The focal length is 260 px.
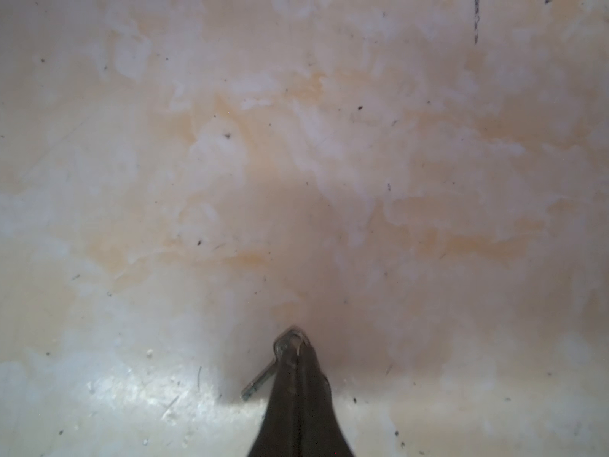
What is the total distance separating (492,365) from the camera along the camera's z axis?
0.119m

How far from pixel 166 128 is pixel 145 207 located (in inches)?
1.23

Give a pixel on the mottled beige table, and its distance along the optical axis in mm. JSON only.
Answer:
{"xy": [284, 158], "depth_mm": 107}

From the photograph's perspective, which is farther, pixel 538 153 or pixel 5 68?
pixel 538 153

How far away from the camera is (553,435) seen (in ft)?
0.403

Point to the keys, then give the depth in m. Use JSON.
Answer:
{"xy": [260, 382], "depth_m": 0.108}

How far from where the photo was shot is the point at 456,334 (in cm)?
11.7

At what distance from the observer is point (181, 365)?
105 mm

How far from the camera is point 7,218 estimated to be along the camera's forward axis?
0.318 ft

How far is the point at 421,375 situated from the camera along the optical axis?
0.379 ft

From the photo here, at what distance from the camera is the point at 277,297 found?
0.108m

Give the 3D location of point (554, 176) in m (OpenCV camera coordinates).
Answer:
(0.115, -0.023, 0.120)

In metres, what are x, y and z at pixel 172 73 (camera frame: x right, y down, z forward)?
(-0.054, -0.060, 0.102)

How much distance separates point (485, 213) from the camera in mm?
117

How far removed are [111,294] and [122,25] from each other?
102mm

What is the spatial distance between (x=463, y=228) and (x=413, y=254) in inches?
1.01

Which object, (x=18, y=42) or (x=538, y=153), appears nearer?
(x=18, y=42)

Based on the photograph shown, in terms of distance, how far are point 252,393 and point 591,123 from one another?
192 millimetres
